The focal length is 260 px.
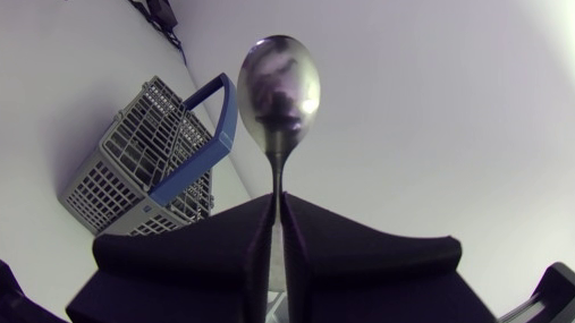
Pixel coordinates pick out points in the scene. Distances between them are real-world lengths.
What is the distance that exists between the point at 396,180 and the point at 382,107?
0.21m

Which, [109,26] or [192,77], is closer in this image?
[109,26]

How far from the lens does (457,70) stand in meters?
0.61

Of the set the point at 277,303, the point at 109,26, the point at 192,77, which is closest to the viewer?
the point at 277,303

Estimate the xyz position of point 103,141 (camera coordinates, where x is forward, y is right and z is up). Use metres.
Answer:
(0.186, -0.162, 0.013)

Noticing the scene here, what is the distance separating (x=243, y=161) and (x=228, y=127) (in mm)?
564

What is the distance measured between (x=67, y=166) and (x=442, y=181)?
80.1cm

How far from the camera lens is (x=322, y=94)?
73.0 cm

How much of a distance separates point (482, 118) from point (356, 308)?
2.615ft

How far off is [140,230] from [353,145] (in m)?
0.58

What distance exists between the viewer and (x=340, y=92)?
2.347 feet

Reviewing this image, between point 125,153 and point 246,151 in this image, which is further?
point 246,151

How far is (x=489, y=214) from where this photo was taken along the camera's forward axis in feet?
1.86

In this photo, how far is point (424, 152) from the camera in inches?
25.13

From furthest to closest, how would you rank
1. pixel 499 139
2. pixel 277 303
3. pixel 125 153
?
pixel 499 139 > pixel 277 303 > pixel 125 153

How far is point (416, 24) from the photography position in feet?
2.15

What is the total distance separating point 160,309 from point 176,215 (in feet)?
0.71

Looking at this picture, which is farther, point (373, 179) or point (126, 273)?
point (373, 179)

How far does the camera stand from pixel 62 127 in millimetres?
252

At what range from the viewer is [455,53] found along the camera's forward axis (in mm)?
615

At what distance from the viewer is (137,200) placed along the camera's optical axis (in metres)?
0.21

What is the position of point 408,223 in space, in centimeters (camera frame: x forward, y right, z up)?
(63.8, 33.0, -17.7)

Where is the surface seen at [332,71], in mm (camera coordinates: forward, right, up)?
(726, 137, 264)
